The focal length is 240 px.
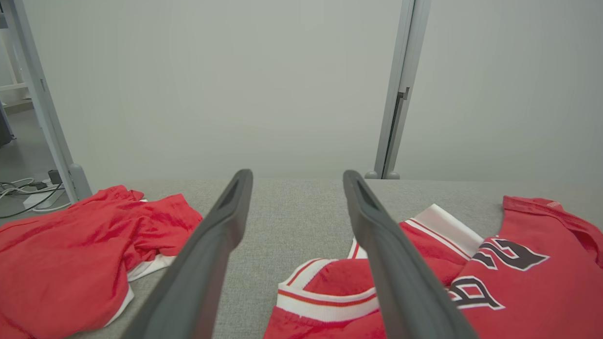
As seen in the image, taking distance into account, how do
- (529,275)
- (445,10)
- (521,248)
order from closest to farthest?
(529,275) < (521,248) < (445,10)

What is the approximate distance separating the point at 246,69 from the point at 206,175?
355mm

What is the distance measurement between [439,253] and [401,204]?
12.0 cm

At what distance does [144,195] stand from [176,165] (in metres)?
0.38

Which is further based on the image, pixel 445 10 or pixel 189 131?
pixel 189 131

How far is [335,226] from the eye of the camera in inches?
12.46

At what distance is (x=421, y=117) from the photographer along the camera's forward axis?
676mm

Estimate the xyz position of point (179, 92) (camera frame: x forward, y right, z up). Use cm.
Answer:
(64.8, -33.4, 21.1)

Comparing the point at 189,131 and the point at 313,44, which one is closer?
the point at 313,44

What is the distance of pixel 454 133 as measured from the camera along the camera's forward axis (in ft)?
2.28

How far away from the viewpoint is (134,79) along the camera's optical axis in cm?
63.0

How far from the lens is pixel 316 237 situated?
29.7cm

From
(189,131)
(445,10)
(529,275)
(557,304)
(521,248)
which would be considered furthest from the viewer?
(189,131)

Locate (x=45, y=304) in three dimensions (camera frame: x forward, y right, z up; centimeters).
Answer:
(19.0, -21.5, -11.4)

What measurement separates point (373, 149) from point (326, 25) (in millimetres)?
367

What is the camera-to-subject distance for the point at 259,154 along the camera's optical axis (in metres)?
0.73

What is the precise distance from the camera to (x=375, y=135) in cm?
70.3

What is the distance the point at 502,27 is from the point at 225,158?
83.6 cm

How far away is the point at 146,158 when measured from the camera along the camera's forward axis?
2.416 ft

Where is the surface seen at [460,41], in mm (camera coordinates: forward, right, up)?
(583, 411, 331)

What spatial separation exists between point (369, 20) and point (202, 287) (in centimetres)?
67.3

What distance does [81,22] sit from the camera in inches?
22.19

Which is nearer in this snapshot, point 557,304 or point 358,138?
point 557,304
